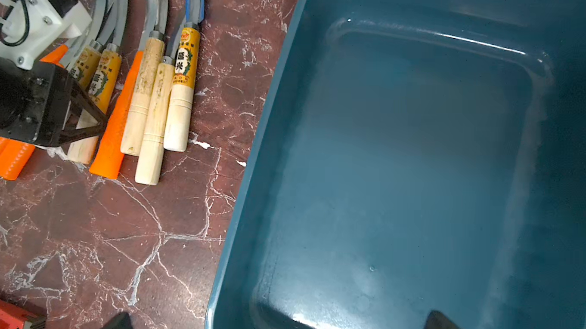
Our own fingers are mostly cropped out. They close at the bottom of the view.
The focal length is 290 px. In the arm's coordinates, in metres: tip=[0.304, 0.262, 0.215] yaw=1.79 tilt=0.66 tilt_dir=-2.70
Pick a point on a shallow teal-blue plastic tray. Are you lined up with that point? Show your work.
Shallow teal-blue plastic tray: at (436, 178)
Where the gripper would land if lowered straight down: (311, 254)
Offset right in the image ≈ 0.119 m
Offset up in the image ≈ 0.068 m
Image right, in the arm's axes = (cos(yaw), sin(yaw)) = (cos(1.79), sin(1.79)) = (-0.217, 0.976)
Image up, in the arm's axes = (-sin(yaw), cos(yaw)) = (-0.976, -0.217)
Move = offset right * image right + offset up * image up = 0.119 * (-0.217, 0.976) + 0.068 * (-0.976, -0.217) = (-0.092, 0.101) m
New position = tip + move = (0.304, 0.262) + (-0.092, 0.101) = (0.212, 0.363) m
Length of the move = sqrt((-0.092)^2 + 0.101^2) = 0.137 m
Lined up (within 0.02 m)? 0.137 >= 0.02, so no
